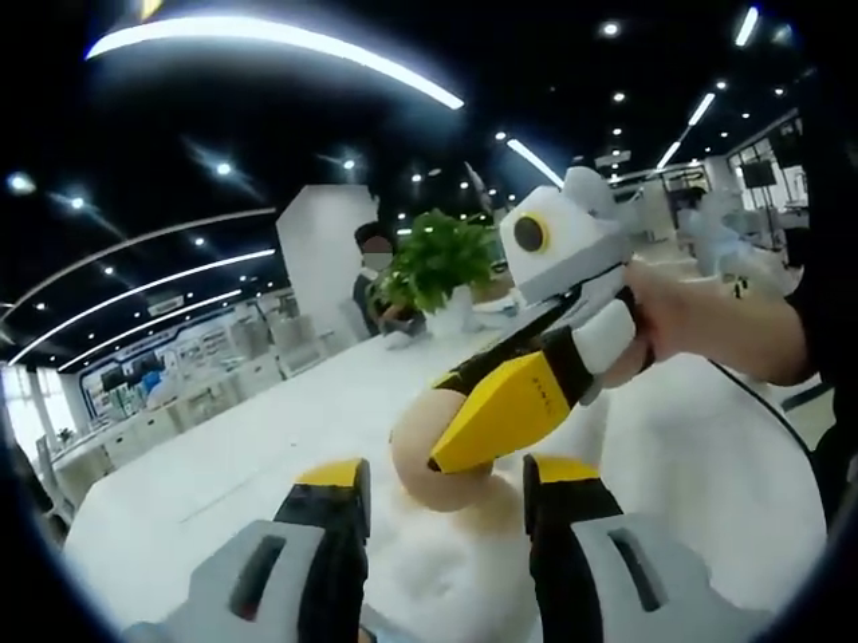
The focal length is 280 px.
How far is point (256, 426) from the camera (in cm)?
49.7
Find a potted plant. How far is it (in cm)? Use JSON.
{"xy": [443, 260], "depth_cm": 66.1}
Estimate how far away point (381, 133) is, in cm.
281.0
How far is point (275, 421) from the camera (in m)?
0.505
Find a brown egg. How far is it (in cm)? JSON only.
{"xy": [445, 492], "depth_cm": 9.4}
